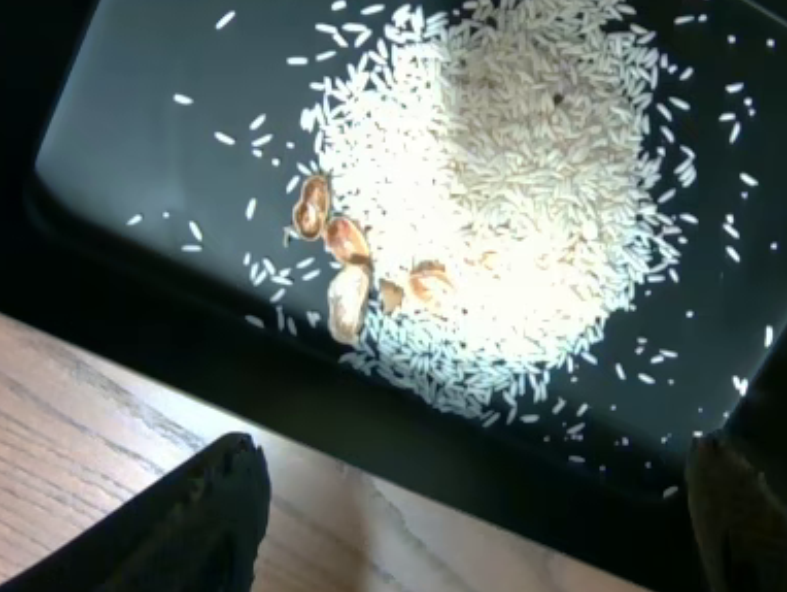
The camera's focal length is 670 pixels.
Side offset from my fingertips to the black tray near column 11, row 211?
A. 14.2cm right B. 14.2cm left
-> B.
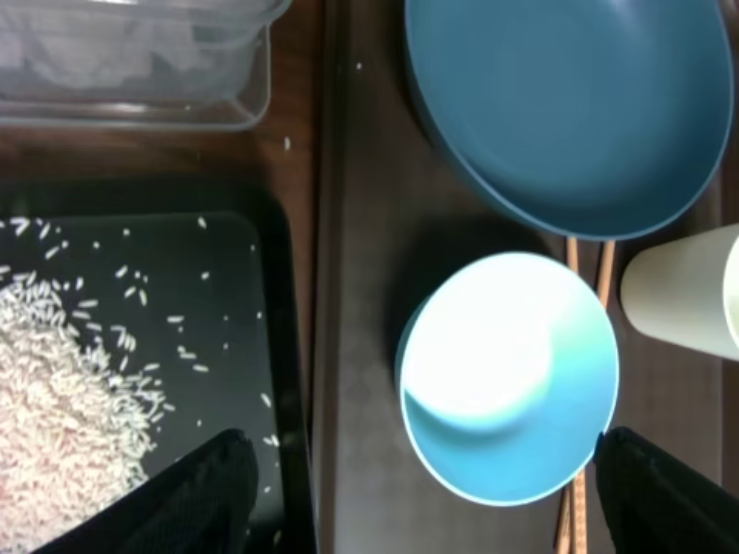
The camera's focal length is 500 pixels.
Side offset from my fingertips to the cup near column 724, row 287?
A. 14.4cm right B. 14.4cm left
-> A.
